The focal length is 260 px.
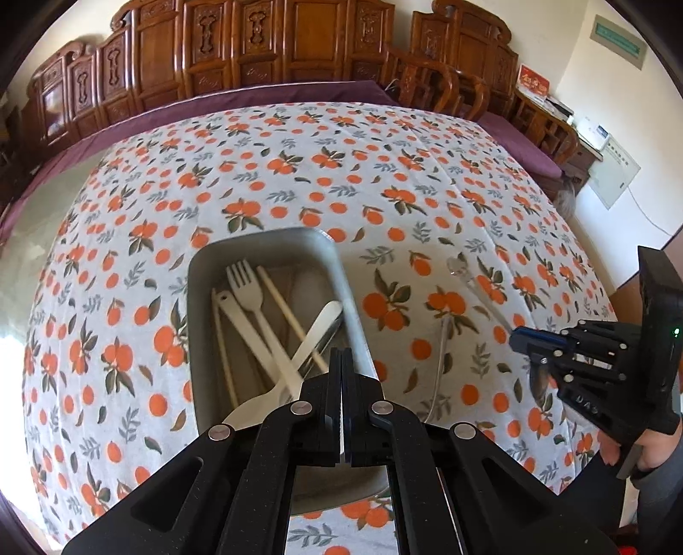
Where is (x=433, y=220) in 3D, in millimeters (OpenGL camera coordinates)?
(121, 91, -323)

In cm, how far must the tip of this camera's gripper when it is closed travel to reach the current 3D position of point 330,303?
9.4

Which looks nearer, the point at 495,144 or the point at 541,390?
the point at 541,390

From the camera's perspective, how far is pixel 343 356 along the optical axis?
0.378 feet

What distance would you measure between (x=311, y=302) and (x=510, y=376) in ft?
0.734

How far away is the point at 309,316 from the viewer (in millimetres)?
237

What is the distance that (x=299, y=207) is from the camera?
1.001 ft

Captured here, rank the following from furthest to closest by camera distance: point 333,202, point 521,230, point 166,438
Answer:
1. point 521,230
2. point 333,202
3. point 166,438

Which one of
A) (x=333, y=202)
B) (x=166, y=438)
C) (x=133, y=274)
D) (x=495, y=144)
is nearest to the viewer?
(x=166, y=438)

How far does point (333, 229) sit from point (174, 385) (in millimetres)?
233

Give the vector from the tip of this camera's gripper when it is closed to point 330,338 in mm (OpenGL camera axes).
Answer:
(-9, -6, -91)

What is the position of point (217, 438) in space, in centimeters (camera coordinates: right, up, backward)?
(-3.7, -4.4, -6.3)

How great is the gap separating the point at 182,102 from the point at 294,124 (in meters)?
0.811

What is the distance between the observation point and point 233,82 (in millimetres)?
804

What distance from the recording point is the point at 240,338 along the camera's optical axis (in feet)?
0.714

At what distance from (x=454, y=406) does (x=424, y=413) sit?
3.2 cm

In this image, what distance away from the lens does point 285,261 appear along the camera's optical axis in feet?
0.818

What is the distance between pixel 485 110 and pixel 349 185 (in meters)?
0.686

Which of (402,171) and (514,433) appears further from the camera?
(402,171)

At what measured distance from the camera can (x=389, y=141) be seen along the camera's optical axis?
0.420 meters

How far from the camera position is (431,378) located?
221 mm

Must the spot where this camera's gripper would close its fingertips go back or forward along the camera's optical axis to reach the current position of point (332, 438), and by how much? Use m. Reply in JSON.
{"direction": "back", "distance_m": 0.059}

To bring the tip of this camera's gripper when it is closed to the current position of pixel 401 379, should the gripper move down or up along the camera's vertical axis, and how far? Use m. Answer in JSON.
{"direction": "down", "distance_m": 0.044}

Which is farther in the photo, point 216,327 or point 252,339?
point 216,327

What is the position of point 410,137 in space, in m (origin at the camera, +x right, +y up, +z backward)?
(0.137, 0.302, -0.443)

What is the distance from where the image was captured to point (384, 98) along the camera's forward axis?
32.21 inches

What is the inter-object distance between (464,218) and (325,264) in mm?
225
